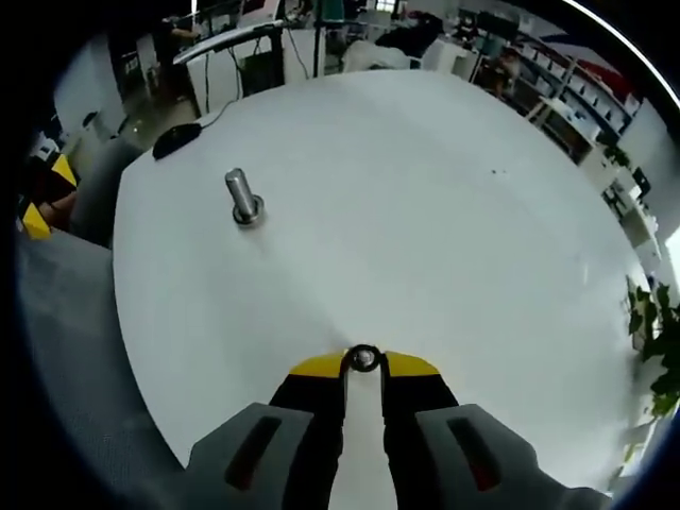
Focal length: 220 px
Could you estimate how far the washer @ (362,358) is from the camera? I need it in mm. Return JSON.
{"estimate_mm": 120}
